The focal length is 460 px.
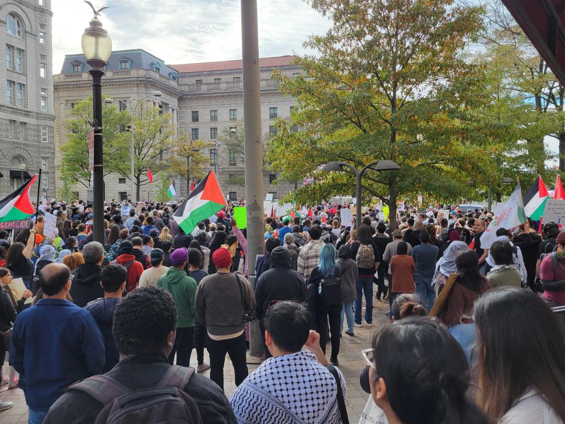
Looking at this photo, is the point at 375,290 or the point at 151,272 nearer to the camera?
the point at 151,272

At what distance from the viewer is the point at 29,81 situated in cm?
5068

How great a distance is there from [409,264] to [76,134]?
47948 millimetres

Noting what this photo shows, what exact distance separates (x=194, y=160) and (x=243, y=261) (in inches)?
1994

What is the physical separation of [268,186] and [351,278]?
63.8m

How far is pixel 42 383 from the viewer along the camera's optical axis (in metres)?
3.46

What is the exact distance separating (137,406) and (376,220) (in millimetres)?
16263

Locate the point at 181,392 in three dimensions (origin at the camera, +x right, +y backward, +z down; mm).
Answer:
(-414, -1901, 741)

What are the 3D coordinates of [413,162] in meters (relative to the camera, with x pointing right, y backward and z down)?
(3.45, -12.22, -1.30)

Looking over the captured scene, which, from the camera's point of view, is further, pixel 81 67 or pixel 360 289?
pixel 81 67

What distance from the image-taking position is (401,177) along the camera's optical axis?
473 inches

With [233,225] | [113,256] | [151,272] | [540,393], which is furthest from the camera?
[233,225]

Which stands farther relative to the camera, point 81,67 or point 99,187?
point 81,67

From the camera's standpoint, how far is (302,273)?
7.57 m

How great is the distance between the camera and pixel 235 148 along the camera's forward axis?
6602 centimetres

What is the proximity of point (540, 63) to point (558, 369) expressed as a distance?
25.4 m

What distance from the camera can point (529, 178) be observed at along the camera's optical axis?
18.1 m

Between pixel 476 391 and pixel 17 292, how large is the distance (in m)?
6.03

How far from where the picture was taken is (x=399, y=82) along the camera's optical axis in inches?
462

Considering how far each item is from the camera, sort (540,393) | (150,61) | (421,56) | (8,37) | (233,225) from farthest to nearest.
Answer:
1. (150,61)
2. (8,37)
3. (233,225)
4. (421,56)
5. (540,393)

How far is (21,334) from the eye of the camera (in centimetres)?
351

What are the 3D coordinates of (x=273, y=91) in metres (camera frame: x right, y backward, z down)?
(-1.33, -69.03, -17.99)

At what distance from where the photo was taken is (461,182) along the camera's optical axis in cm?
1230
